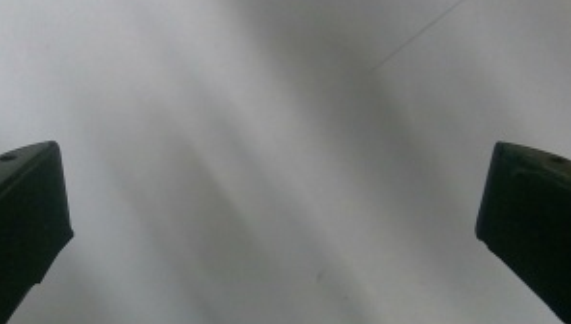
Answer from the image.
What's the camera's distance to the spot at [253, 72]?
roughly 15.2 cm

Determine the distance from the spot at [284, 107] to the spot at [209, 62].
roughly 3.2 cm

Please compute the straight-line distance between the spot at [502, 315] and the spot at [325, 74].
roughly 12.1 cm

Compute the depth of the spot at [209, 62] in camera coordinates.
roughly 14.8 cm

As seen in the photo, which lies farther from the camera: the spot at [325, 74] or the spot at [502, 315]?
the spot at [502, 315]

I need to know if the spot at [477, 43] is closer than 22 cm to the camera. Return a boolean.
true

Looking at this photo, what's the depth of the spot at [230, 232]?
roughly 15.4 cm

